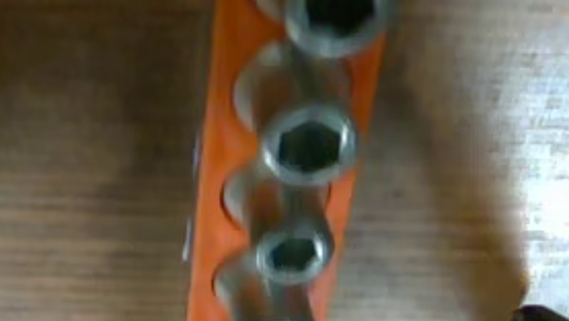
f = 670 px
Based on this photo, what's the distance between the surface at (171, 284) and the surface at (530, 62)? No need to be exact. Answer: 5 centimeters.
At what distance from the camera does the surface at (430, 225) appear? No need to be exact. Answer: 9 centimeters.
What depth would a depth sensor at the camera report for the surface at (126, 140)? No need to be exact. Answer: 8 centimeters.
How far back from the lens is the surface at (469, 112)? No need to be exact. Answer: 8 centimeters.
